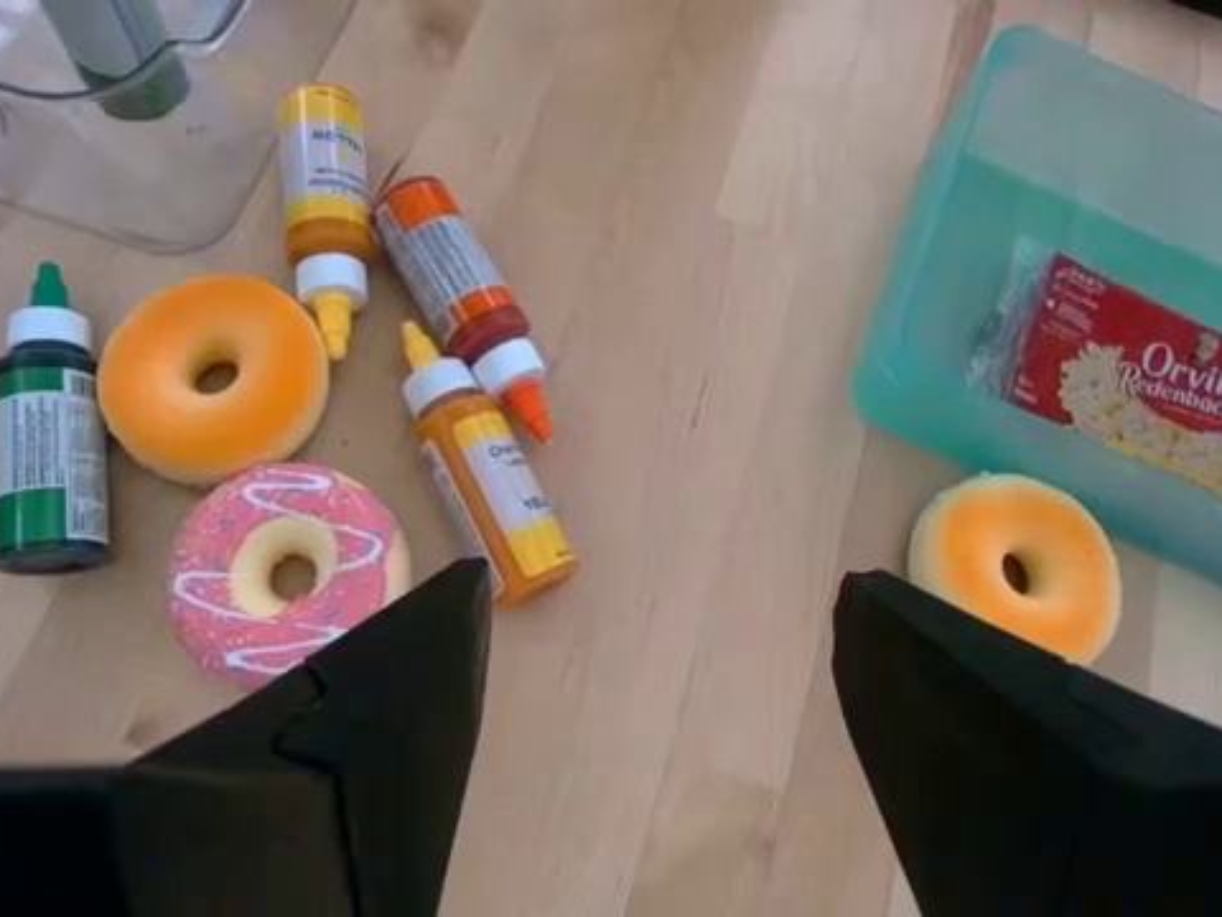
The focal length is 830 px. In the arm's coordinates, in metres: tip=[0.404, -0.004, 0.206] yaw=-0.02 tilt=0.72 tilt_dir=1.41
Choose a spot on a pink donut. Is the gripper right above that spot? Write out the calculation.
Pink donut: at (288, 566)
Where the gripper would land: (547, 699)
Error right in the image ~ -0.097 m
Error up in the image ~ 0.045 m
Image right, in the arm's axes = (cos(yaw), sin(yaw)) = (cos(-0.02), sin(-0.02)) = (1.000, -0.020)
Image up, in the arm's axes = (-sin(yaw), cos(yaw)) = (0.020, 1.000)
Move = error right * image right + error up * image up = -0.097 * (1.000, -0.020) + 0.045 * (0.020, 1.000) = (-0.096, 0.047) m
New position = tip + move = (0.404, -0.004) + (-0.096, 0.047) = (0.308, 0.043) m
Length of the move = sqrt((-0.096)**2 + 0.047**2) = 0.107 m
Lined up (within 0.02 m)? 0.107 >= 0.02, so no
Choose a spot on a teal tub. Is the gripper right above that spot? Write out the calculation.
Teal tub: at (976, 281)
Where the gripper would land: (547, 699)
Error right in the image ~ 0.201 m
Error up in the image ~ 0.192 m
Image right, in the arm's axes = (cos(yaw), sin(yaw)) = (cos(-0.02), sin(-0.02)) = (1.000, -0.020)
Image up, in the arm's axes = (-sin(yaw), cos(yaw)) = (0.020, 1.000)
Move = error right * image right + error up * image up = 0.201 * (1.000, -0.020) + 0.192 * (0.020, 1.000) = (0.205, 0.188) m
New position = tip + move = (0.404, -0.004) + (0.205, 0.188) = (0.609, 0.184) m
Length of the move = sqrt(0.205**2 + 0.188**2) = 0.278 m
Lined up (within 0.02 m)? 0.278 >= 0.02, so no
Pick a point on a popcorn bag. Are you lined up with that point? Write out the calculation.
Popcorn bag: at (1192, 383)
Where the gripper would land: (547, 699)
Error right in the image ~ 0.292 m
Error up in the image ~ 0.139 m
Image right, in the arm's axes = (cos(yaw), sin(yaw)) = (cos(-0.02), sin(-0.02)) = (1.000, -0.020)
Image up, in the arm's axes = (-sin(yaw), cos(yaw)) = (0.020, 1.000)
Move = error right * image right + error up * image up = 0.292 * (1.000, -0.020) + 0.139 * (0.020, 1.000) = (0.295, 0.133) m
New position = tip + move = (0.404, -0.004) + (0.295, 0.133) = (0.699, 0.129) m
Length of the move = sqrt(0.295**2 + 0.133**2) = 0.324 m
Lined up (within 0.02 m)? 0.324 >= 0.02, so no
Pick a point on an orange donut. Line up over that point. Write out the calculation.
Orange donut: at (1011, 561)
Where the gripper would land: (547, 699)
Error right in the image ~ 0.187 m
Error up in the image ~ 0.054 m
Image right, in the arm's axes = (cos(yaw), sin(yaw)) = (cos(-0.02), sin(-0.02)) = (1.000, -0.020)
Image up, in the arm's axes = (-sin(yaw), cos(yaw)) = (0.020, 1.000)
Move = error right * image right + error up * image up = 0.187 * (1.000, -0.020) + 0.054 * (0.020, 1.000) = (0.188, 0.050) m
New position = tip + move = (0.404, -0.004) + (0.188, 0.050) = (0.592, 0.046) m
Length of the move = sqrt(0.188**2 + 0.050**2) = 0.195 m
Lined up already (within 0.02 m)? 0.195 >= 0.02, so no
